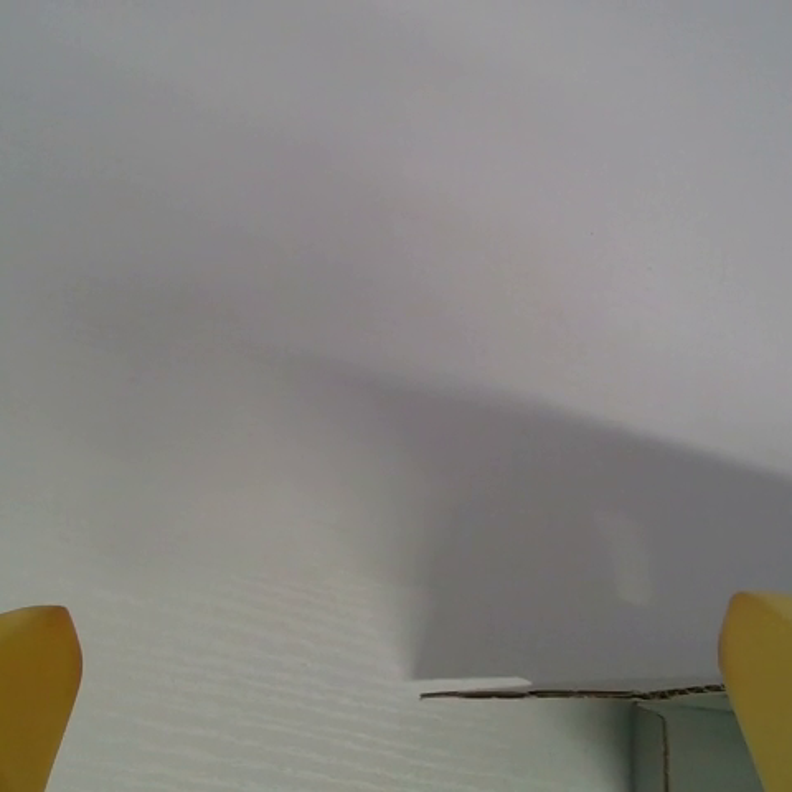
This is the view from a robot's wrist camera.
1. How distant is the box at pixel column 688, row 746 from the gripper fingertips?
19.4 cm
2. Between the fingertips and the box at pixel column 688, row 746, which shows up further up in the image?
the fingertips
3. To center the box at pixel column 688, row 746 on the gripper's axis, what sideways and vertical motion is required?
right 10.8 cm / down 13.9 cm
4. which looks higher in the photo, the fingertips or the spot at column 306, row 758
the fingertips
